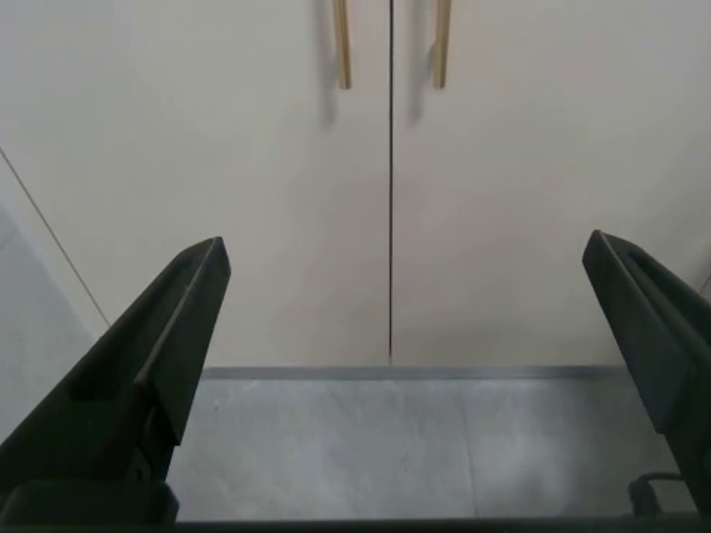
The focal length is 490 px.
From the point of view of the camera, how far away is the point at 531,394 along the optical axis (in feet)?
2.492

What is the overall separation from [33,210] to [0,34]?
7.13 inches

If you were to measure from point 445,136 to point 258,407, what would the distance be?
0.517 meters

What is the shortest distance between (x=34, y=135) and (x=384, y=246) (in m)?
0.352

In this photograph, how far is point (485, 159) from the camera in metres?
0.461

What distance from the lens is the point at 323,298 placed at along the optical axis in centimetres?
59.4

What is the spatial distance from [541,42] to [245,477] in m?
0.649

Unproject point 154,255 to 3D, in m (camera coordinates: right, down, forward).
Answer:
(-0.226, -0.012, 0.547)

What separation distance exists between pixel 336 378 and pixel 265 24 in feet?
1.804

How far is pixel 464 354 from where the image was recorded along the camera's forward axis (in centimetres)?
67.2

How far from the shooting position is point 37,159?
1.527ft

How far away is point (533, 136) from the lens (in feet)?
1.459

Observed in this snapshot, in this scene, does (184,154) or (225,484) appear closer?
(184,154)

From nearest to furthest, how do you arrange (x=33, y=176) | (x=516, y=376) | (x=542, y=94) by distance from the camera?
1. (x=542, y=94)
2. (x=33, y=176)
3. (x=516, y=376)

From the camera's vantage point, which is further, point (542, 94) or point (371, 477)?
point (371, 477)

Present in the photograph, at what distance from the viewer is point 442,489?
2.191ft

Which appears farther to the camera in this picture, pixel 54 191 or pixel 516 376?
pixel 516 376

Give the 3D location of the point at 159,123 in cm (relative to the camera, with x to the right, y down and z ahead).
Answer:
(-17.7, -12.9, 44.0)

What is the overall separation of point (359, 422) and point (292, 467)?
117 millimetres

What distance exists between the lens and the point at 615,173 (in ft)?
1.546

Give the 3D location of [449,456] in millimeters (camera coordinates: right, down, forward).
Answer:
(138, 280, 698)

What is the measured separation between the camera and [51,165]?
47.0 cm

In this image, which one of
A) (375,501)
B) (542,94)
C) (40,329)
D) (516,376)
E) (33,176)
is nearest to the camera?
(542,94)
